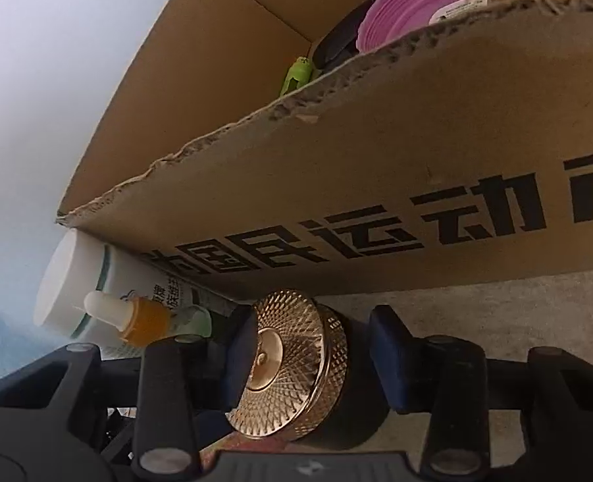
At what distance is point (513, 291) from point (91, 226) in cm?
17.5

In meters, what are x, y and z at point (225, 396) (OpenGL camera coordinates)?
(-0.015, -0.033, -0.100)

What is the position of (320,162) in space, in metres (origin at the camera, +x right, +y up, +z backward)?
(0.005, 0.018, -0.111)

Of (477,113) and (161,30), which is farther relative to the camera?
(161,30)

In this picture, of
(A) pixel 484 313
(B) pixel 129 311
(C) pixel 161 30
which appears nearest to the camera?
(A) pixel 484 313

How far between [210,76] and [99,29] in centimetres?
75.8

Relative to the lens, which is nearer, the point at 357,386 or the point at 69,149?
the point at 357,386

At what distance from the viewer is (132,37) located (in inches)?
36.98

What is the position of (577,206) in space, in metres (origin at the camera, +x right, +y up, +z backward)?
(0.066, 0.007, -0.102)

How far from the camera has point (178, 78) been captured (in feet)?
0.938

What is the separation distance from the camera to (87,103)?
0.872 meters

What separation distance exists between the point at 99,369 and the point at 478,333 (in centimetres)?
12.7

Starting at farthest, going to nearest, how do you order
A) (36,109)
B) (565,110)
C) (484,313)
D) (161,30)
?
(36,109) > (161,30) > (484,313) > (565,110)

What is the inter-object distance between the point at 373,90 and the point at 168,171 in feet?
0.238

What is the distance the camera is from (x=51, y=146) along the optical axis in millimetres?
821

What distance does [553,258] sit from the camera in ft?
0.440

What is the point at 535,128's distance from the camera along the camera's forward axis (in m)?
0.080

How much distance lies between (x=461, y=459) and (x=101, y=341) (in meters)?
0.188

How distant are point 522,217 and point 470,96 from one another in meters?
0.050

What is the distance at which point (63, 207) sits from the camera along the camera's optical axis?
0.756 feet

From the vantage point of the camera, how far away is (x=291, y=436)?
0.447ft

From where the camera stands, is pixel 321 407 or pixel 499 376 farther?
pixel 321 407

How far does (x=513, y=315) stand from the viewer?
6.14 inches
